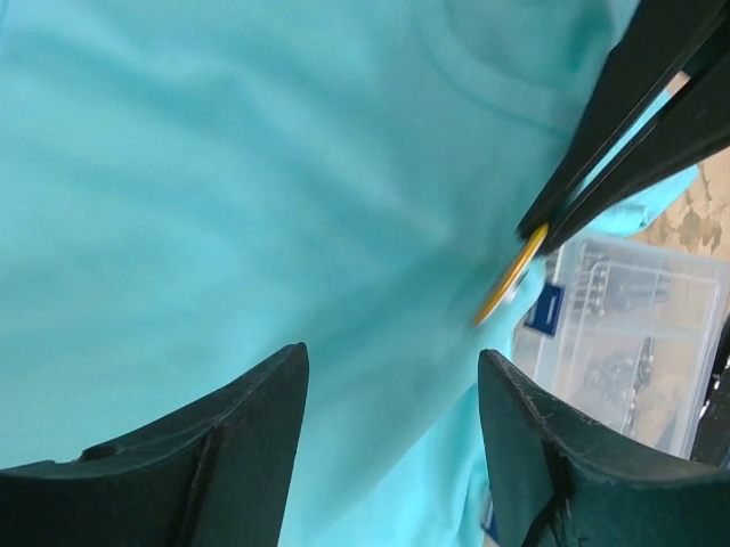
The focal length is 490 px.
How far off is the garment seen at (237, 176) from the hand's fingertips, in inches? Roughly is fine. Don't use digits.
four inches

